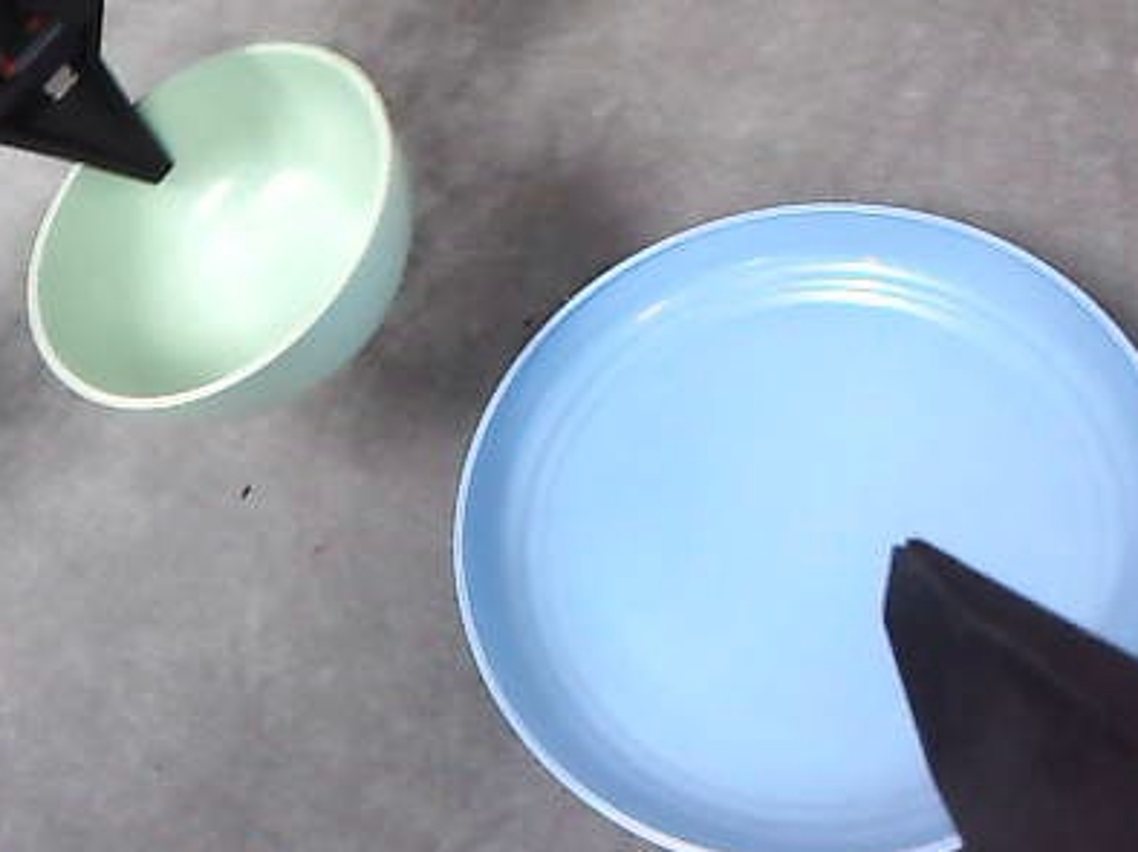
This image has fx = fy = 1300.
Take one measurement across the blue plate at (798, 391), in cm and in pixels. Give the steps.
Physical size ≈ 19.5 cm
Opposite edges: (552, 769), (1073, 286)
Size in pixels = √((1073 - 552)² + (769 - 286)²) = 710 px
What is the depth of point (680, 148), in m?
0.481
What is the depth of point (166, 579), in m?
0.471
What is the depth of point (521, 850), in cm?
36.7
